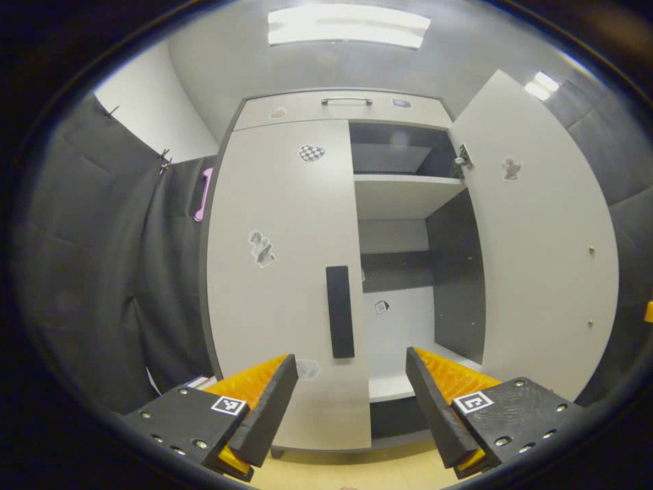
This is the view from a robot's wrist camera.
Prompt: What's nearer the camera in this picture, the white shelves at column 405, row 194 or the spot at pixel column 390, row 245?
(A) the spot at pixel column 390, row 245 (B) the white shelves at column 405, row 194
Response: B

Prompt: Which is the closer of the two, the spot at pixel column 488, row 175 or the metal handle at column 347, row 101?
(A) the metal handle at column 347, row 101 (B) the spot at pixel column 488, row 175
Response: B

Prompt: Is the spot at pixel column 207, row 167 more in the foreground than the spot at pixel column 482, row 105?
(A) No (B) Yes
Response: A

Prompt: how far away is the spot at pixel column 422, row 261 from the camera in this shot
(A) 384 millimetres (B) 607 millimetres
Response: B

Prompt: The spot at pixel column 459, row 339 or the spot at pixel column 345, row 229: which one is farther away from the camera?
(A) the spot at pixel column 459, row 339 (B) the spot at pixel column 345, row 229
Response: A

